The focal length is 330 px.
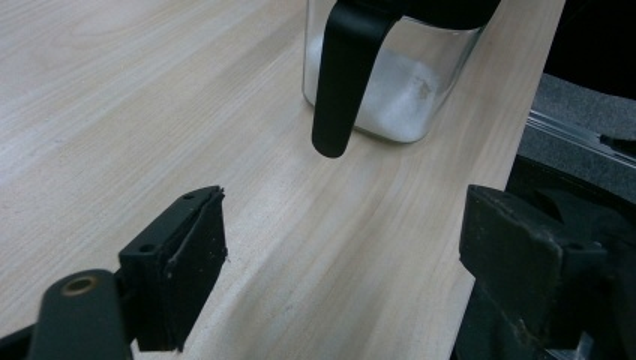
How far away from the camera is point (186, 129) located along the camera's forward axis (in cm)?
16.4

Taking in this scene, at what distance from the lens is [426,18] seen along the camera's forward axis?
11.0 cm

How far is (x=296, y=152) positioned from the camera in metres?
0.163

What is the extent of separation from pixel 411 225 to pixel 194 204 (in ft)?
0.325

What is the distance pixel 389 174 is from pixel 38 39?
0.217 meters

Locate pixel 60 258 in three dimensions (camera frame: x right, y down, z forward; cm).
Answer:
(-9.8, 3.0, 12.3)

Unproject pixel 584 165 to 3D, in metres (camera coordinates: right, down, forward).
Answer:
(0.703, -0.036, 0.845)

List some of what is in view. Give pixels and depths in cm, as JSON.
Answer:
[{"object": "black clasp", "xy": [341, 83], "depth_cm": 11.4}, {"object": "jar", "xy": [390, 83], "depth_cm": 14.0}]

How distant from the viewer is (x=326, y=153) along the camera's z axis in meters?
0.138

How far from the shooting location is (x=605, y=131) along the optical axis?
2.948 ft

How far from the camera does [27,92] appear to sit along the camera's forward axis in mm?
166

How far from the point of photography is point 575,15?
2.434ft

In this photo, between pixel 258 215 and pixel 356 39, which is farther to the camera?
pixel 258 215

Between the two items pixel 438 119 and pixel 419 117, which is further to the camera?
pixel 438 119

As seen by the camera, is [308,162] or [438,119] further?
[438,119]

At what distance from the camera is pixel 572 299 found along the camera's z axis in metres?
0.064

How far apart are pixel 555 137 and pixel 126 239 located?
1.071 metres
